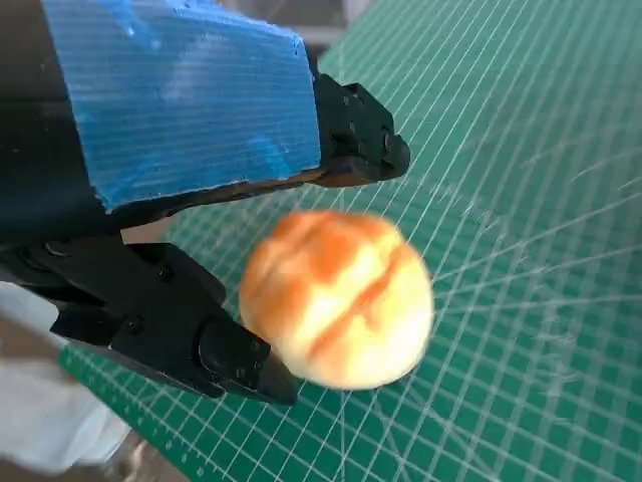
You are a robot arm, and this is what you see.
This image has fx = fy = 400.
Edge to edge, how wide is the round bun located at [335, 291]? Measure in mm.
74 mm

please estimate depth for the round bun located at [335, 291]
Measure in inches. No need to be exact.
6 in

